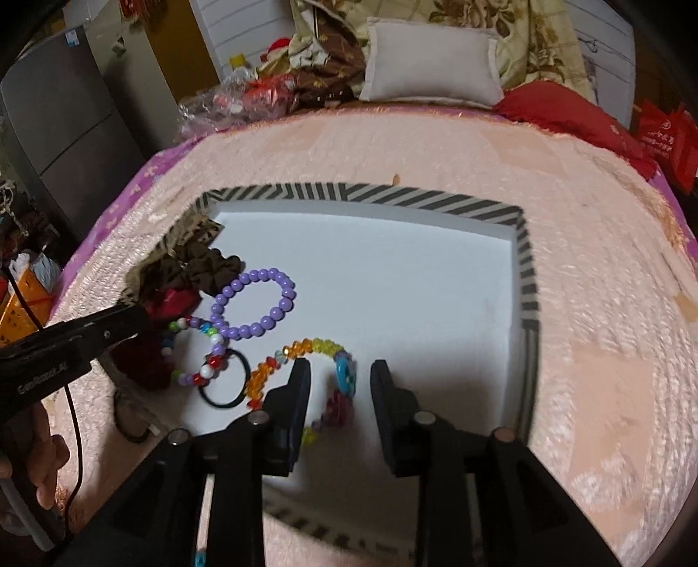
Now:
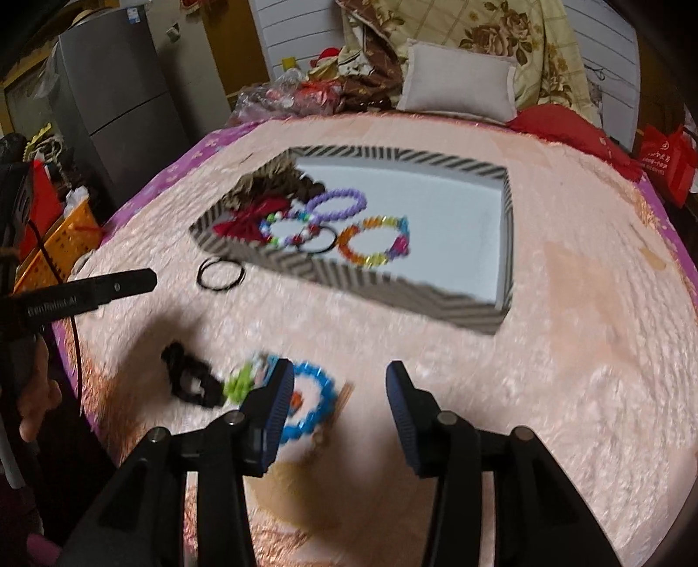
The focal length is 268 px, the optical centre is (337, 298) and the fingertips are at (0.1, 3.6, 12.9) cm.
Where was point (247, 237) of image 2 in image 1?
[144, 368]
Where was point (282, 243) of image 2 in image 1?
[182, 384]
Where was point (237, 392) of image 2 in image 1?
out of view
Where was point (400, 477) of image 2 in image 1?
out of view
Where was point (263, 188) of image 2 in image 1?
[161, 278]
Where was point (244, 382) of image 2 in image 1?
out of view
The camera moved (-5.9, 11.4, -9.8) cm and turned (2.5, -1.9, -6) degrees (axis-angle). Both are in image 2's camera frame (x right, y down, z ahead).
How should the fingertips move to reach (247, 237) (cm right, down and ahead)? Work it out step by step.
Same point in image 1: (144, 368)
Lens distortion: too large to triangulate
Depth by eye ≈ 27.3 cm
Right of the camera ≈ -9.7 cm
Down from the camera ≈ -6.5 cm
From the fingertips = (right, down, depth) − fingertips = (-9.7, -6.5, 27.3) − (0.1, 3.6, 12.9) = (-9.8, -10.1, 14.4) cm
Is that point where the fingertips would close? no
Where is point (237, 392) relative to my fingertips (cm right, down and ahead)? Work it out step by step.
Same point in image 1: out of view, so can't triangulate
Depth by eye ≈ 16.9 cm
Right of the camera ≈ -6.9 cm
Down from the camera ≈ 6.6 cm
From the fingertips = (right, down, depth) − fingertips = (-6.9, 6.6, 16.9) − (0.1, 3.6, 12.9) = (-7.0, 3.0, 4.0) cm
Is that point where the fingertips would close? no
